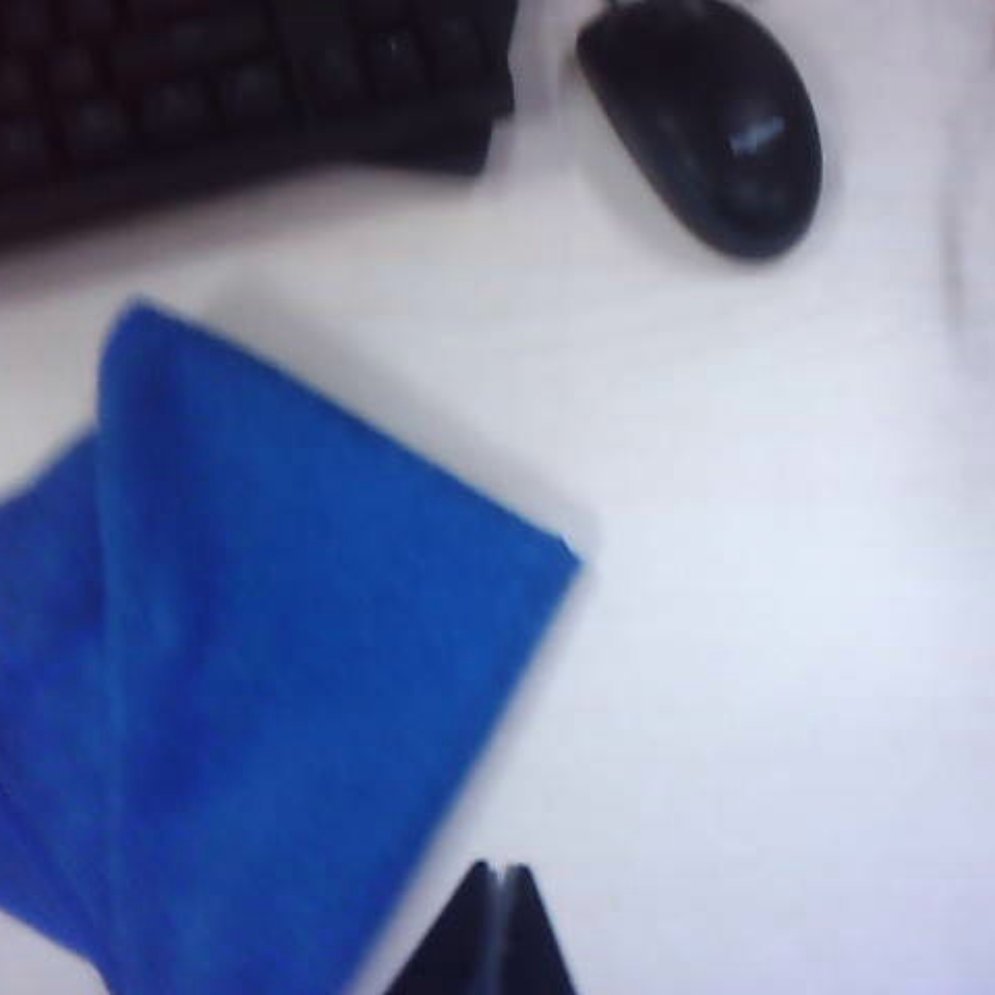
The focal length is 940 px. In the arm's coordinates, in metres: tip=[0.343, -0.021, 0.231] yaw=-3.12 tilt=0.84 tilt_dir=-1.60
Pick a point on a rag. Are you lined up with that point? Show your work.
Rag: at (222, 662)
Spot straight below the gripper: (521, 843)
Gap right in the image ≈ -0.088 m
Gap up in the image ≈ 0.048 m
Image right, in the arm's axes = (cos(yaw), sin(yaw)) = (cos(-3.12), sin(-3.12)) = (-1.000, -0.022)
Image up, in the arm's axes = (-sin(yaw), cos(yaw)) = (0.022, -1.000)
Move = gap right · image right + gap up · image up = -0.088 · (-1.000, -0.022) + 0.048 · (0.022, -1.000) = (0.089, -0.046) m
New position = tip + move = (0.343, -0.021) + (0.089, -0.046) = (0.432, -0.067) m
Length of the move = √(0.089² + (-0.046)²) = 0.100 m
Lined up (within 0.02 m)? 0.100 ≥ 0.02, so no
